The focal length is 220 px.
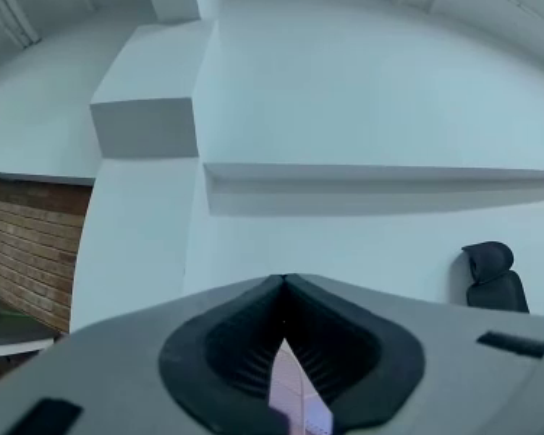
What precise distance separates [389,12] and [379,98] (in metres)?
1.096

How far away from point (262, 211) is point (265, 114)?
0.387 m

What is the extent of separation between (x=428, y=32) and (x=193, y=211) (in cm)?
195.1

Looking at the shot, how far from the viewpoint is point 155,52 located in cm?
64.9

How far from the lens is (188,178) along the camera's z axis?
2.283 feet

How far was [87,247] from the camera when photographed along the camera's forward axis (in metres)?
0.640

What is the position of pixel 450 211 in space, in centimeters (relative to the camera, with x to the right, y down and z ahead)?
(83.7, 1.1, 86.4)

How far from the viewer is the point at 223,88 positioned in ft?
2.698

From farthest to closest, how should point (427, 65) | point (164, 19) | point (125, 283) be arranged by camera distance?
point (427, 65)
point (164, 19)
point (125, 283)

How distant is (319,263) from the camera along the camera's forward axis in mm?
825

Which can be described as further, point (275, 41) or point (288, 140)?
point (275, 41)

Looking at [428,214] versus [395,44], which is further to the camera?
[395,44]

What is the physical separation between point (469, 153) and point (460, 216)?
0.299m

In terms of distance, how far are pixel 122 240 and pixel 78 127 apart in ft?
2.313

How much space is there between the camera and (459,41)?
1015mm

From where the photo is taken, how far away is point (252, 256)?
2.724 feet

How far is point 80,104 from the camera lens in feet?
2.786

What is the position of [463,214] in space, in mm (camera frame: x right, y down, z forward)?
(920, 31, 861)

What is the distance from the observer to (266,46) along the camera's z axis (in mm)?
896

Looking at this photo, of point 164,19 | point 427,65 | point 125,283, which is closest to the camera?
point 125,283

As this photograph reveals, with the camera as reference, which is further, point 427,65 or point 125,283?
point 427,65

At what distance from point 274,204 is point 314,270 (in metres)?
0.299

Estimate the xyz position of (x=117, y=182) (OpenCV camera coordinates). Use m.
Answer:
(-0.556, -0.103, 0.692)
